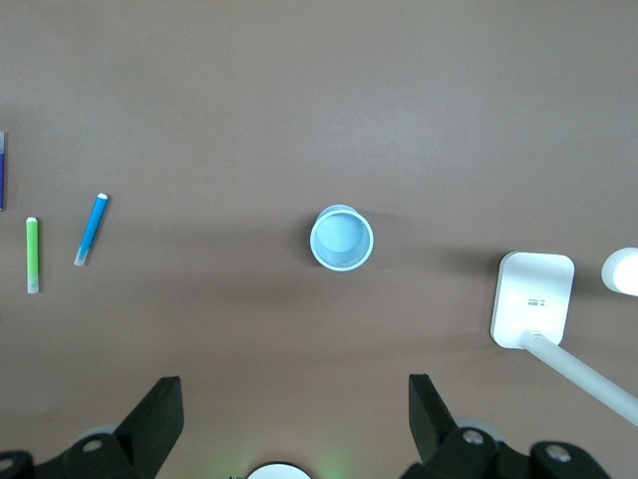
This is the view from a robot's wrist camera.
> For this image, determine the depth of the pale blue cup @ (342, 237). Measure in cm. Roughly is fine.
That's 64 cm.
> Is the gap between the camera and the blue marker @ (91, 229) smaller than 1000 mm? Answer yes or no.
Yes.
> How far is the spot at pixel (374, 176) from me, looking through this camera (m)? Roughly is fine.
The spot at pixel (374, 176) sits about 0.63 m away.
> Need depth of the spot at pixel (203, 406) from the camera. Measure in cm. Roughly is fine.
It's roughly 71 cm from the lens.
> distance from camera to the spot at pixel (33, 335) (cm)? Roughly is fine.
It's about 69 cm away.
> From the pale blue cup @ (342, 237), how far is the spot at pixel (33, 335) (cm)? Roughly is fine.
Close to 58 cm.
